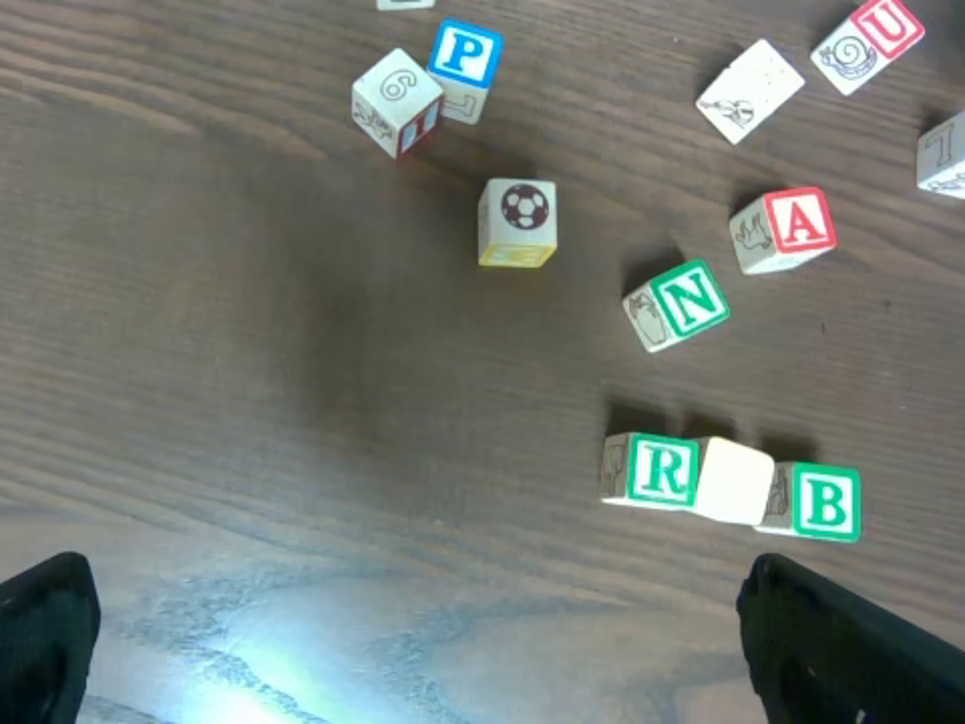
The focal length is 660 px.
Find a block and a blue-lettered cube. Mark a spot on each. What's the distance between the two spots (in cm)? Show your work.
Block: pixel (758, 81), depth ~ 30.6 cm
Blue-lettered cube: pixel (469, 47), depth ~ 29.6 cm
Offset in the image plane ~ 13.8 cm
Depth offset = 30.6 - 29.6 = 1.0 cm
Distance = sqrt(offset in the image plane**2 + depth offset**2) = sqrt(13.8**2 + 1.0**2) = 13.8 cm
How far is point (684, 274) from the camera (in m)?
0.28
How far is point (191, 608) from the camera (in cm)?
27.1
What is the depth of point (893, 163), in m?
0.34
